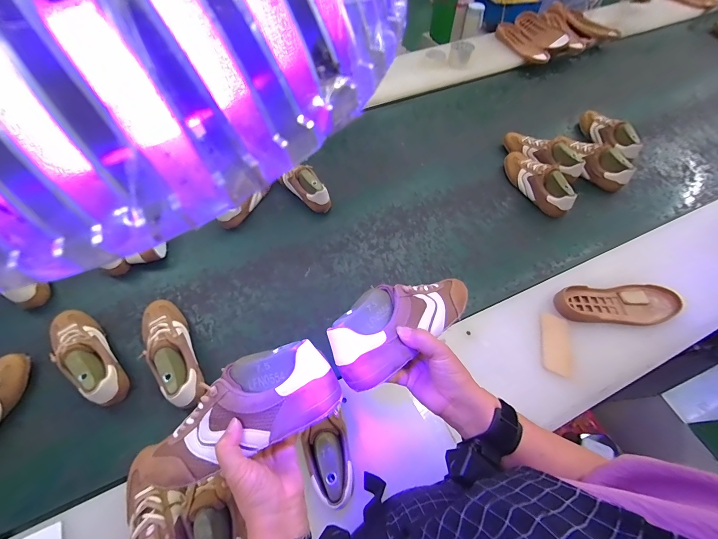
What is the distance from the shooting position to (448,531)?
254mm

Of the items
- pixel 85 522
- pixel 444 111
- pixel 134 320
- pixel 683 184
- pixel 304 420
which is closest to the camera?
pixel 304 420

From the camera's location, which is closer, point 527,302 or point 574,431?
point 527,302

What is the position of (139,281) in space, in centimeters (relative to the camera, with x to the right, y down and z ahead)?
(-55.1, 3.0, 77.6)

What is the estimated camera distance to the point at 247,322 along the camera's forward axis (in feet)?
2.383

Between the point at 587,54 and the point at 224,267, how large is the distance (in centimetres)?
190.9

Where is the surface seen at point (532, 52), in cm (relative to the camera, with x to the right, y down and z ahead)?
(75.2, -94.0, 133.7)

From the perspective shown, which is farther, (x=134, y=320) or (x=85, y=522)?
(x=134, y=320)

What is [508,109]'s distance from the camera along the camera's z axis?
126.5 centimetres

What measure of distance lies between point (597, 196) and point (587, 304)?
44.2 cm

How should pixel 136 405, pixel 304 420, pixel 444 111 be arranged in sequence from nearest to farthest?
pixel 304 420
pixel 136 405
pixel 444 111

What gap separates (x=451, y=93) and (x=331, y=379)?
1.342 meters

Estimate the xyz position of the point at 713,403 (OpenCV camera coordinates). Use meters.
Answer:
(0.770, 0.291, 0.671)

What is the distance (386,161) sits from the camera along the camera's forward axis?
3.433 feet

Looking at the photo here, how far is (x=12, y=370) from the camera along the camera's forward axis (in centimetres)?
63.3

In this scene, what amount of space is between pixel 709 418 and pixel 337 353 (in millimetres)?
801

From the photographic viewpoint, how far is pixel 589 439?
2.518ft

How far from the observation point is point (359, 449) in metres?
0.557

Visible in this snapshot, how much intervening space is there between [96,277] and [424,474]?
34.76 inches

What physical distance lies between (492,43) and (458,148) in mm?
599

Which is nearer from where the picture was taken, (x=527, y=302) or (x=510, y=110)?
(x=527, y=302)

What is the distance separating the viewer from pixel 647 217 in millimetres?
887

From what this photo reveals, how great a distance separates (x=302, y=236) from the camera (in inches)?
33.69
